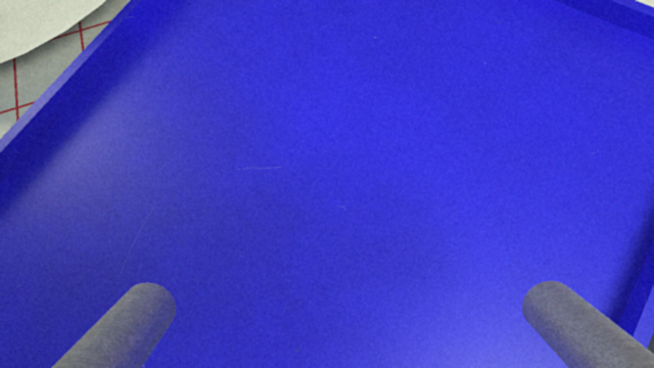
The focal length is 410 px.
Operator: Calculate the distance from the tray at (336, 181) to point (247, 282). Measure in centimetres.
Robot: That's roughly 5.8 cm.
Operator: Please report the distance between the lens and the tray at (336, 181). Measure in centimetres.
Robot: It's about 18.2 cm away.
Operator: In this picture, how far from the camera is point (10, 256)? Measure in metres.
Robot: I'd say 0.182 m.
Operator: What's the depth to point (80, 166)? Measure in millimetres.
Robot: 194 mm from the camera.
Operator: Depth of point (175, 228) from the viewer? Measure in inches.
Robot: It's 7.1 in away.
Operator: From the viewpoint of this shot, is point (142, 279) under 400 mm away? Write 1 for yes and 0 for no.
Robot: 1
